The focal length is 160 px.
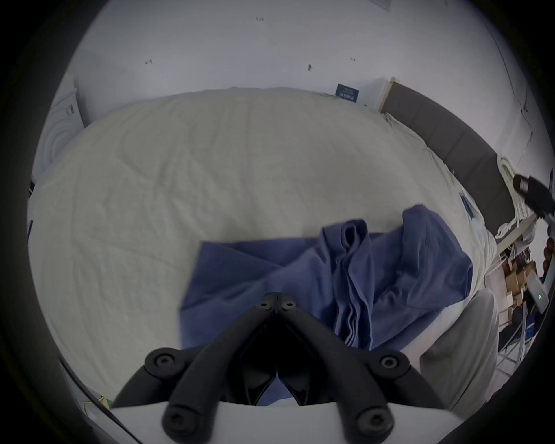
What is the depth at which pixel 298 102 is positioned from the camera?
0.540 m

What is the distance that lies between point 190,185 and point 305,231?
0.174 meters

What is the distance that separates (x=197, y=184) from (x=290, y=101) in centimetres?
56.0

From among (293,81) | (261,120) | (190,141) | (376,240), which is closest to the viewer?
(376,240)

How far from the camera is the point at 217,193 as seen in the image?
21.1 centimetres

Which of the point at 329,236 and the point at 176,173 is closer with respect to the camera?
the point at 329,236

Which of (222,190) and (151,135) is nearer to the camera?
(222,190)

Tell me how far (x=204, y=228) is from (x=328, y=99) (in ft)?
2.993

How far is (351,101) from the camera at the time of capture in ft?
2.903

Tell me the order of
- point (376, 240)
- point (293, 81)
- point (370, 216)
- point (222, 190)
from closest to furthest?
1. point (376, 240)
2. point (222, 190)
3. point (370, 216)
4. point (293, 81)

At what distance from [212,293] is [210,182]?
15.4 cm

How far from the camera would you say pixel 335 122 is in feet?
1.501

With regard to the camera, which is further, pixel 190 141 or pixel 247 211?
pixel 190 141

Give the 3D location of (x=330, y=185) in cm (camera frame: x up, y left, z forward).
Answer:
(6.2, -8.8, 25.9)

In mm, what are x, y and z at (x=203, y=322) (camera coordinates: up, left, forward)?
(-91, 68, 122)

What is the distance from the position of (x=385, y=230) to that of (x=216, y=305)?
0.255 meters

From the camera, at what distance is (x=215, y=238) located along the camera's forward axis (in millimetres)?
175

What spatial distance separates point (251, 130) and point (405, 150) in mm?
578

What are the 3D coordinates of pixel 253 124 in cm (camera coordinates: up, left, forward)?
(23.8, 6.0, 34.9)

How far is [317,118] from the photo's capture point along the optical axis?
44.6cm

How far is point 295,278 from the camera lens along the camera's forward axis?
0.506 feet

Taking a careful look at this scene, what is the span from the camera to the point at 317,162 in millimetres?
291

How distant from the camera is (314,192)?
0.243 m
